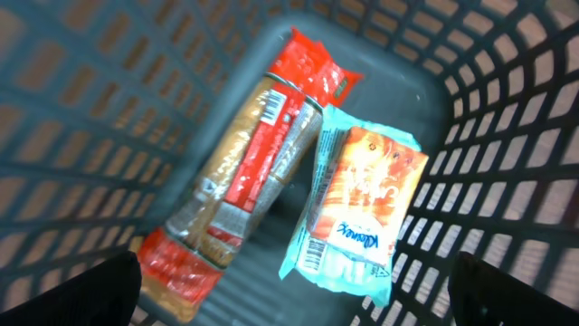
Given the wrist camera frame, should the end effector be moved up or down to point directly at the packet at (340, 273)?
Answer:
Go down to aim at the packet at (340, 273).
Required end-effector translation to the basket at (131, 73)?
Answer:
That's 0.108 m left, 0.040 m up and 0.134 m forward.
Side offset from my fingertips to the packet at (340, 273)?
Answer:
Around 0.035 m right.
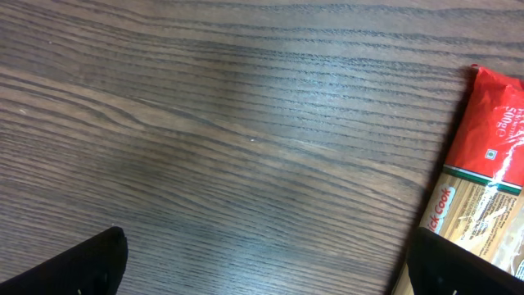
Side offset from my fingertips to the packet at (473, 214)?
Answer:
Around 0.126 m right.
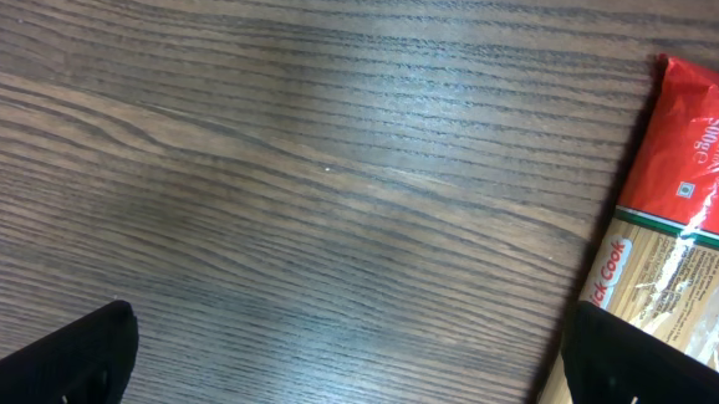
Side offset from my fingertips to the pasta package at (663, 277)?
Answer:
Around 0.134 m right.
